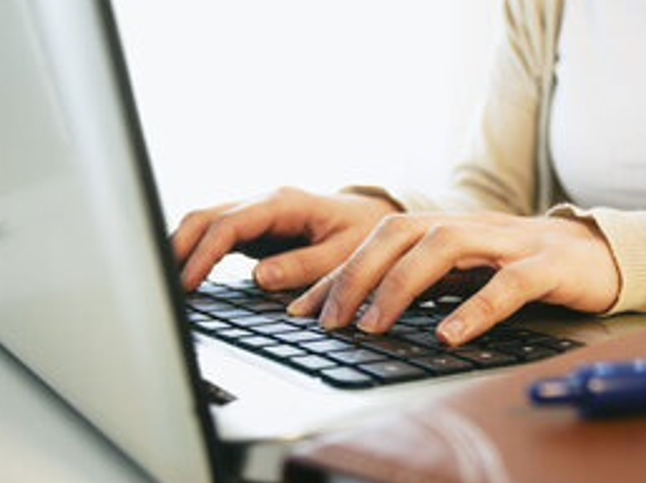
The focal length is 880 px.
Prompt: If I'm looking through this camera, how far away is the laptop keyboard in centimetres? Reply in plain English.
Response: The laptop keyboard lies at roughly 44.8 centimetres from the camera.

